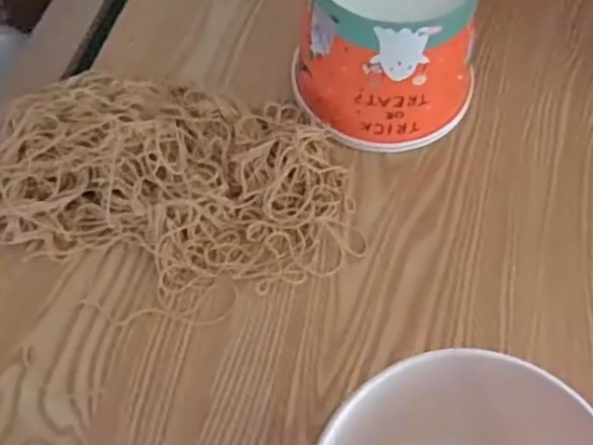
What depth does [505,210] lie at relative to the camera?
560mm

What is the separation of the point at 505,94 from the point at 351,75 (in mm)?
172

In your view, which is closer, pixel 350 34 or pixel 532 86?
pixel 350 34

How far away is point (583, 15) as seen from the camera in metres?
0.668

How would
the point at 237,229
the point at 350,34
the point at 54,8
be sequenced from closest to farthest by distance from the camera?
the point at 350,34 < the point at 237,229 < the point at 54,8

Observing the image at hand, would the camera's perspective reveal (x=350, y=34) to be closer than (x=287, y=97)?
Yes

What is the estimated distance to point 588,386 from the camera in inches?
19.41

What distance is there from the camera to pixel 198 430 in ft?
1.610

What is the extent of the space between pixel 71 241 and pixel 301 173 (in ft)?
0.607

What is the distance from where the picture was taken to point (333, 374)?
0.506 meters

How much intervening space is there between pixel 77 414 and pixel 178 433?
7.0 cm

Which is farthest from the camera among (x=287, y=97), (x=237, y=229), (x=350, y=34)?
(x=287, y=97)

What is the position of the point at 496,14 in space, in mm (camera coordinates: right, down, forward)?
(205, -212, 670)

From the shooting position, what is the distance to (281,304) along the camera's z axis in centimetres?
52.7

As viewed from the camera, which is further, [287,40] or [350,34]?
[287,40]

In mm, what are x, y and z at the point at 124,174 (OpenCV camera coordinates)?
(-129, -38, 531)

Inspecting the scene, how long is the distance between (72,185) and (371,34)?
256mm

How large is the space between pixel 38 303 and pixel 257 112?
0.222m

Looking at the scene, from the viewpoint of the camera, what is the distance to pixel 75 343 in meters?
0.523

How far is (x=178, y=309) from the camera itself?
53.0 centimetres

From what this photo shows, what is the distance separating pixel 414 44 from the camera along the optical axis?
0.484 metres

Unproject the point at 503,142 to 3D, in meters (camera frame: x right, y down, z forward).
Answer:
(0.183, -0.070, 0.592)

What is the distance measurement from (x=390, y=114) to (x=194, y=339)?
228mm
